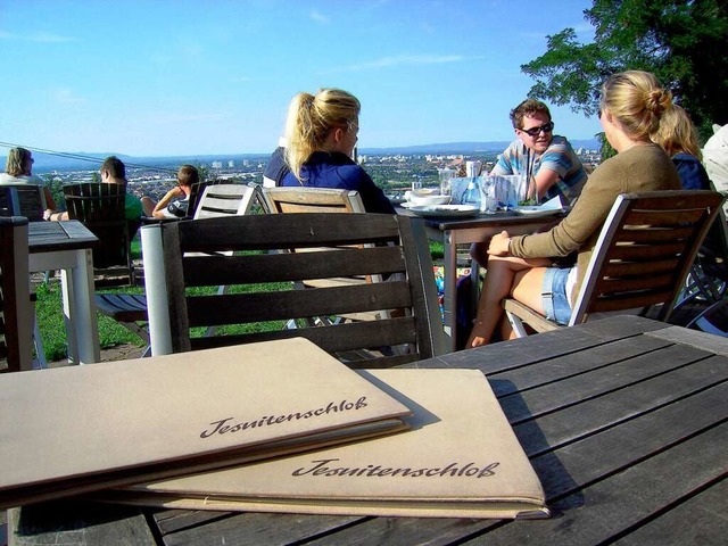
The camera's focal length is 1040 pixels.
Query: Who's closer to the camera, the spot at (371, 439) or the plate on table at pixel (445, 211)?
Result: spot at (371, 439)
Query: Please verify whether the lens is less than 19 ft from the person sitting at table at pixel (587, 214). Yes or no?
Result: yes
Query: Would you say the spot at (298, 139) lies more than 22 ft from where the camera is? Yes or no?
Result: no
